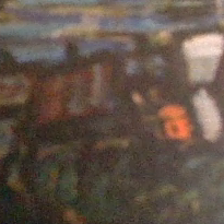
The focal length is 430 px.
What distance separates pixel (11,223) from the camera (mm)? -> 61mm.
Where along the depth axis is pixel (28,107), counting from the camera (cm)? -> 6.5cm.
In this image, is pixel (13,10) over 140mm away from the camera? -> No.
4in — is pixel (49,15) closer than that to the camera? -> Yes.
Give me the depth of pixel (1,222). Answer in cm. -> 6.1cm.
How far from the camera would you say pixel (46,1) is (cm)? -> 6.9cm.
